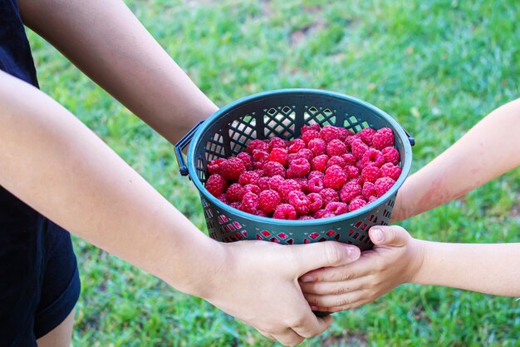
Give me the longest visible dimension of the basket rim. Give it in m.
About 0.202 m.

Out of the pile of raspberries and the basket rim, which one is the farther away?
The pile of raspberries.

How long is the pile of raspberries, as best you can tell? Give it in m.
About 0.186 m.

